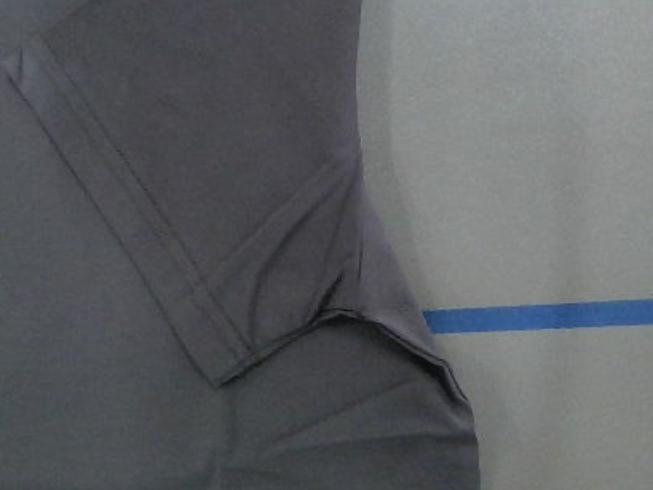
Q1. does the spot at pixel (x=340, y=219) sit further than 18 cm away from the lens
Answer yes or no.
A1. Yes.

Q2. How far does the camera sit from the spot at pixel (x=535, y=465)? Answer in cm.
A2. 30

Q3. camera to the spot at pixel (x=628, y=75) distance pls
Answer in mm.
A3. 293

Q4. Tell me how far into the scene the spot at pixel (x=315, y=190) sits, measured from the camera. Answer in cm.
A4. 31

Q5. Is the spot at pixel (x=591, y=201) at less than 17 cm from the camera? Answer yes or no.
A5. No.

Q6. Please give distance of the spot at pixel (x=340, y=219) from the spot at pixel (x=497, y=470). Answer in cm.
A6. 12

